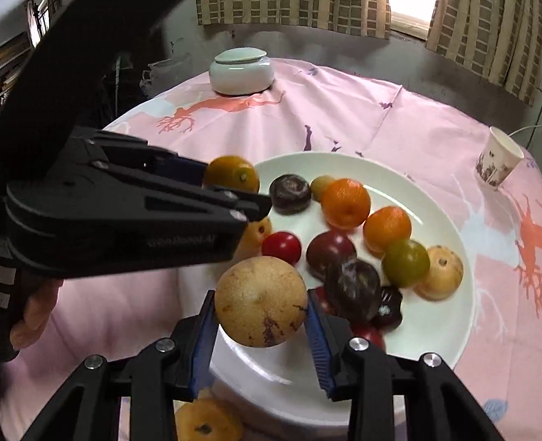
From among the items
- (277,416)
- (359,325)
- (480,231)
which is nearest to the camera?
(277,416)

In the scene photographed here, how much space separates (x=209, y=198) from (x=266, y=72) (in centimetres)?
45.5

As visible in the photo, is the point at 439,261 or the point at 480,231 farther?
the point at 480,231

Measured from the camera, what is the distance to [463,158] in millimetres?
330

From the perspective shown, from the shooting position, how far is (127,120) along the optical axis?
16.23 inches

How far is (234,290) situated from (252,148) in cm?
25.5

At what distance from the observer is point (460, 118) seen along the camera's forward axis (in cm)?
42.1

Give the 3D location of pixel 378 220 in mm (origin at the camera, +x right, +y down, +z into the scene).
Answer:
(90, -1, 199)

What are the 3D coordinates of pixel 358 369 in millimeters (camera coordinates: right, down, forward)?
(28, 46, 65)

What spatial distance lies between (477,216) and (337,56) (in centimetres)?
96.8

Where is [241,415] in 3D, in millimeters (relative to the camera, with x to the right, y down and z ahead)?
(-20, 136, 137)

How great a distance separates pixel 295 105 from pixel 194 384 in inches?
17.05

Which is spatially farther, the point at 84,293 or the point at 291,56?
the point at 291,56

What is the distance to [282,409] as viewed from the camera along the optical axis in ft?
0.390

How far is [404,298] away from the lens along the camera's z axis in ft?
0.615

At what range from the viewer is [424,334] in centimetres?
16.3

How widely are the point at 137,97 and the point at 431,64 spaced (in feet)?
5.261

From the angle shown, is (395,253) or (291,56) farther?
(291,56)

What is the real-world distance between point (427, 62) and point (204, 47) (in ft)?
3.733

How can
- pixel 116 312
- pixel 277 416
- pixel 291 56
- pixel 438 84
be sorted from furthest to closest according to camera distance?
pixel 291 56, pixel 438 84, pixel 116 312, pixel 277 416

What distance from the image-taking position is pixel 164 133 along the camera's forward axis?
37.8 centimetres

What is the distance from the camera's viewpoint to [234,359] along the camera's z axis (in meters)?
0.153

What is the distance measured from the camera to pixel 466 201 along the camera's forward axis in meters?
0.267
